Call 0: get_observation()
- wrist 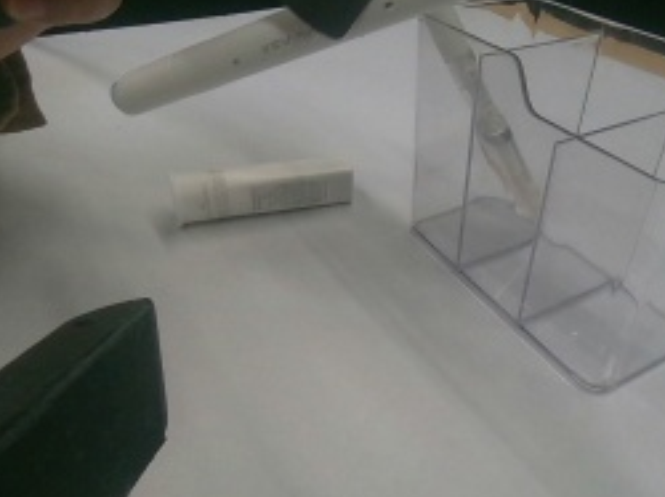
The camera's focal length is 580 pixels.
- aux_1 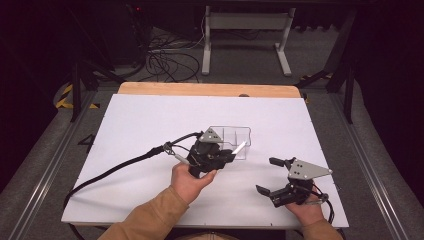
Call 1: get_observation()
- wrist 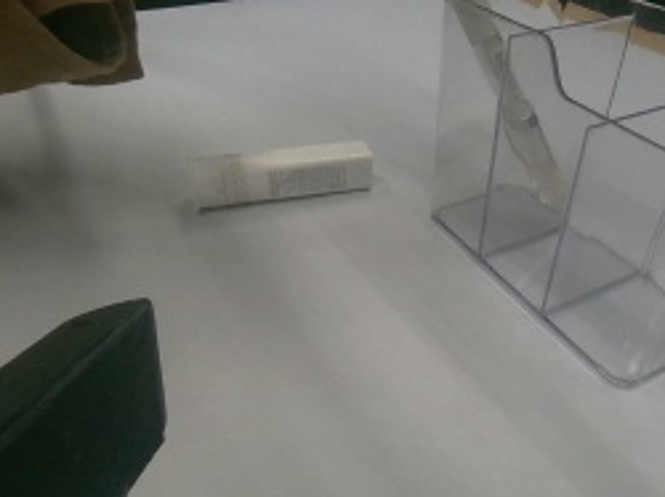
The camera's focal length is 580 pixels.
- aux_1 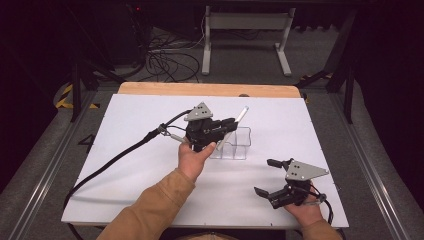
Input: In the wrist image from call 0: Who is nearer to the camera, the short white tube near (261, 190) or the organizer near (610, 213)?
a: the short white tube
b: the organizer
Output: b
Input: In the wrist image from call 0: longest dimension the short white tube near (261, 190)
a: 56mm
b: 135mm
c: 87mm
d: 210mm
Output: c
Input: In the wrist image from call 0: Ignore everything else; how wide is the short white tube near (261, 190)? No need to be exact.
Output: 23mm
